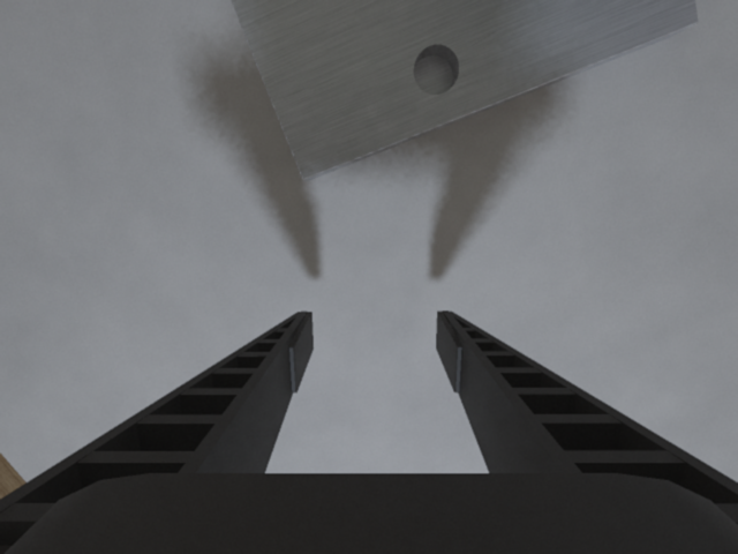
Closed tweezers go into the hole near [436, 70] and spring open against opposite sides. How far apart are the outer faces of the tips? 0.018 metres
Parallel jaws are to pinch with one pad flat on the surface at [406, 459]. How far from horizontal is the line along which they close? 90 degrees
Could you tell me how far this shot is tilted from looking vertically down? 15 degrees
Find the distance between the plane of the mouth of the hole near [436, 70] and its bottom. 0.013 metres
